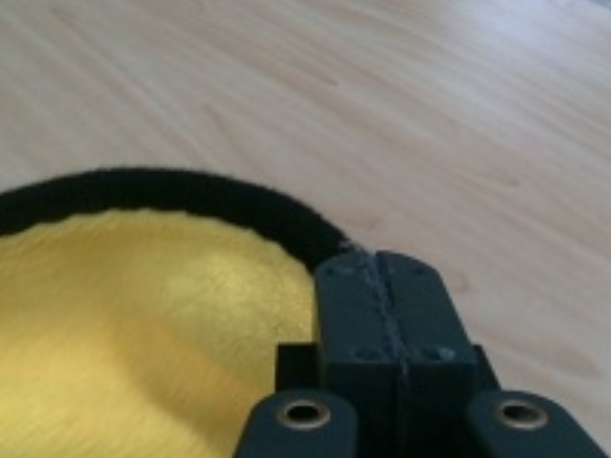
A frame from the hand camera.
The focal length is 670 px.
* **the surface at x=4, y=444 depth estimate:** 6.8 in.
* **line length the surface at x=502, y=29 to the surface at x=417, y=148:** 5.0 in.
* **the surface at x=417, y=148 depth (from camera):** 11.3 in.
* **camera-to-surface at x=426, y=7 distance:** 15.0 in.
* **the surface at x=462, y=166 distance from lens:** 11.1 in.
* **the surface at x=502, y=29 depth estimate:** 14.5 in.
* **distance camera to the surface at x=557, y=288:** 9.3 in.
